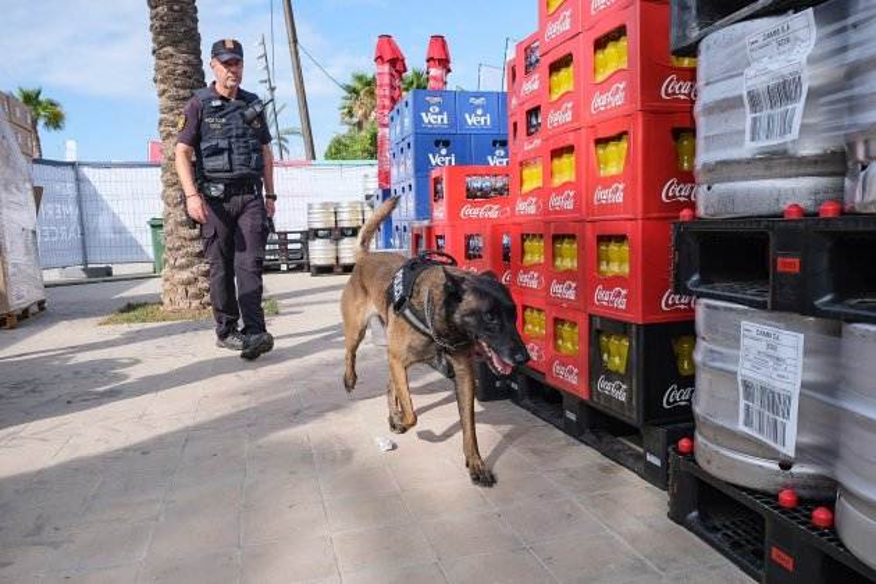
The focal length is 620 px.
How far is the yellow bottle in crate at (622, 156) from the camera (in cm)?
278.5
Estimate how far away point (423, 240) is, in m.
5.535
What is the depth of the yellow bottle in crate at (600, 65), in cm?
293.2
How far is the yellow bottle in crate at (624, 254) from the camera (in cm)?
280.7
